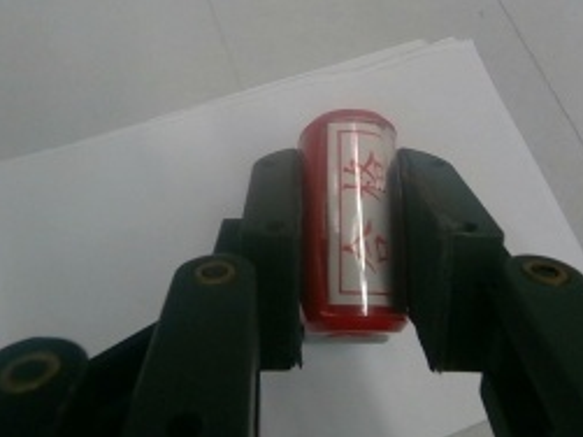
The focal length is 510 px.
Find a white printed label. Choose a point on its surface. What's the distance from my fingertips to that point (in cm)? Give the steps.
Where the fingertips would meet: at (343, 193), depth ≈ 11.2 cm
White printed label: at (361, 140), depth ≈ 9.8 cm
Forward = object depth - fingertip depth = 9.8 - 11.2 = -1.4 cm
Right of the fingertips ≈ 0.2 cm
Down from the fingertips ≈ -1.1 cm
Distance = √(forward² + right² + down²) = √((-1.4)² + 0.2² + (-1.1)²) = 1.8 cm
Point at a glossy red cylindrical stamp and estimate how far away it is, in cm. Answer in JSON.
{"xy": [349, 296], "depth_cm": 8.7}
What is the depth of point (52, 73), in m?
0.153
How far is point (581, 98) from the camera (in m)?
0.158
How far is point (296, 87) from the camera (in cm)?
15.4
